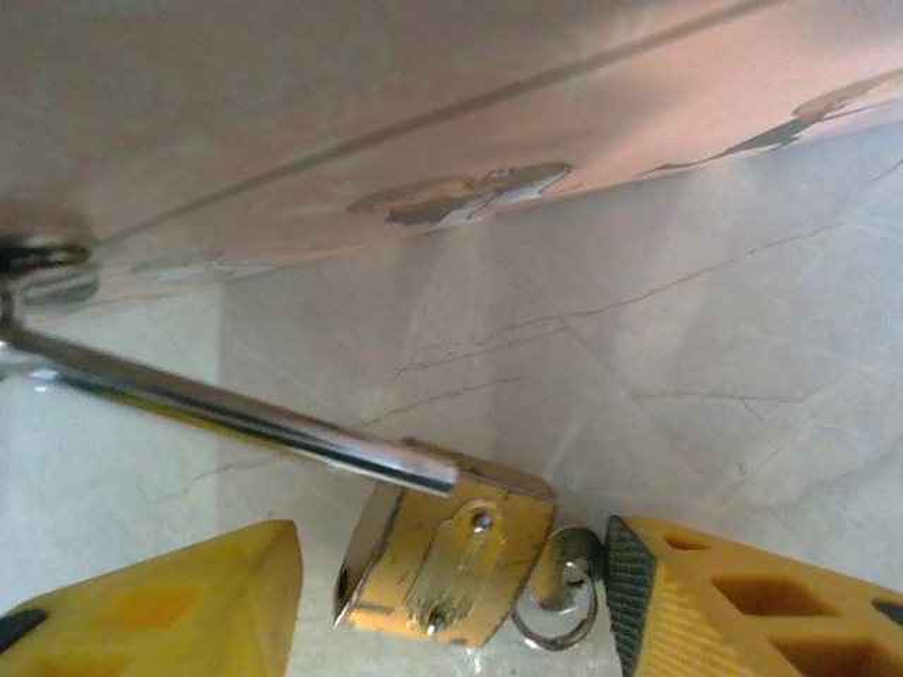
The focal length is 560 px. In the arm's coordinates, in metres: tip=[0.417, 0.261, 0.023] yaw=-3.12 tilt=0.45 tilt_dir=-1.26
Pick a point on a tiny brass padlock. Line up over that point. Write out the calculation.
Tiny brass padlock: pixel (438, 567)
Going straight down, the gripper lands at: (453, 549)
Offset right in the image ≈ -0.002 m
Offset up in the image ≈ -0.001 m
Image right, in the arm's axes = (cos(yaw), sin(yaw)) = (cos(-3.12), sin(-3.12)) = (-1.000, -0.022)
Image up, in the arm's axes = (-sin(yaw), cos(yaw)) = (0.022, -1.000)
Move = offset right × image right + offset up × image up = -0.002 × (-1.000, -0.022) + (-0.001) × (0.022, -1.000) = (0.002, 0.001) m
Goal = tip + move = (0.417, 0.261) + (0.002, 0.001) = (0.419, 0.262) m
Distance to move = √(0.002² + 0.001²) = 0.002 m
Lined up already (within 0.02 m)? 0.002 < 0.02, so yes
